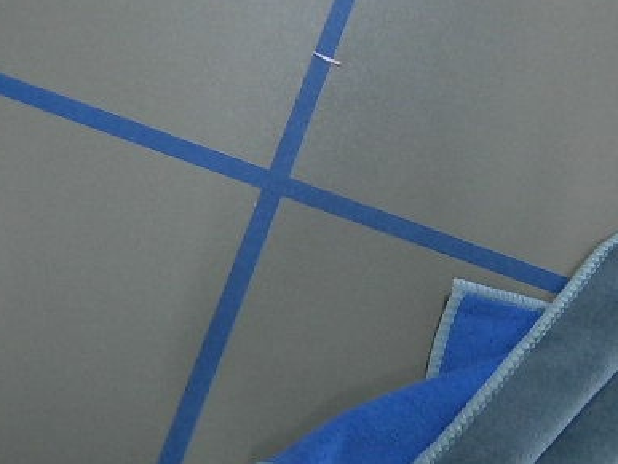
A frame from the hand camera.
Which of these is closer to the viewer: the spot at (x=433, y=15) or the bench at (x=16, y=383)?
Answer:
the bench at (x=16, y=383)
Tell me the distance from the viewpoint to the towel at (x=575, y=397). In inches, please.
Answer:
12.9 in
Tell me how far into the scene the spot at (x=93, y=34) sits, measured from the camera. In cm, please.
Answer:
36.3 cm
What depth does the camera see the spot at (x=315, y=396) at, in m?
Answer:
0.337 m
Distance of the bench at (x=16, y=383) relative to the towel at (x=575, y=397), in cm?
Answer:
24.6 cm
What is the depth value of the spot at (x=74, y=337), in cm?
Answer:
32.9 cm
